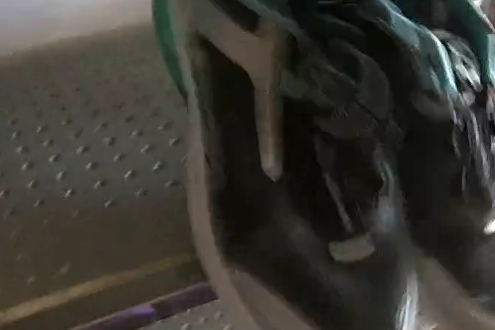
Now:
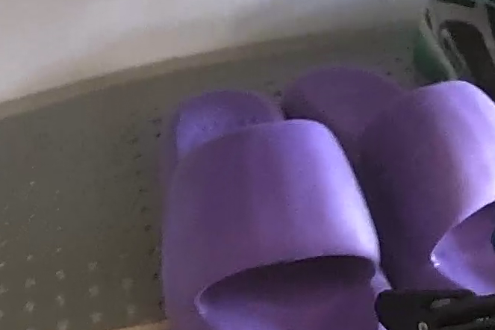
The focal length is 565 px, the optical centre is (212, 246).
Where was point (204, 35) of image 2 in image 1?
out of view
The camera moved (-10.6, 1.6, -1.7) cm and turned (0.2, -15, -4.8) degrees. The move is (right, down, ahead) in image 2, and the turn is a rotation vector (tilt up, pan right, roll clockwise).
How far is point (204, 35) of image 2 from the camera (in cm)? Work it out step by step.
In image 1: out of view, so can't triangulate
Depth by eye ≈ 48.7 cm
